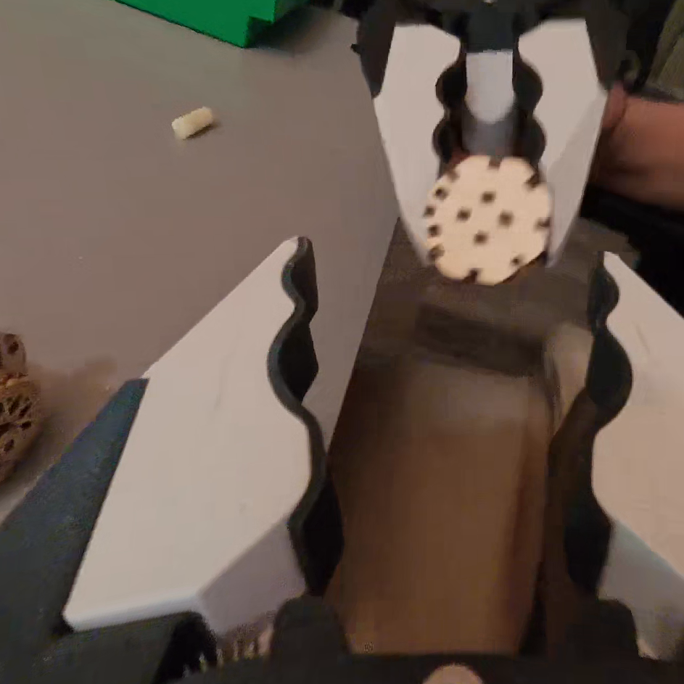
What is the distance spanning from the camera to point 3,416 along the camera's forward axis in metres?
0.17

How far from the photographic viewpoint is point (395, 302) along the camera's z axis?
0.32 meters

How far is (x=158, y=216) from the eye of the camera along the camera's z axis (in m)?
0.28

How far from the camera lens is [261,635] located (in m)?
0.07

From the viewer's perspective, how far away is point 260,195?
1.002 ft

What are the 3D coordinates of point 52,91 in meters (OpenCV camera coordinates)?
(-0.143, -0.131, 0.330)

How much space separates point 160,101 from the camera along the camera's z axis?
34.9cm

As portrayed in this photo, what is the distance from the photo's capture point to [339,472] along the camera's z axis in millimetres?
205

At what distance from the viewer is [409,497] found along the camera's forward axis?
20.6 cm

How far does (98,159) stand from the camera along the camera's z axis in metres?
0.30
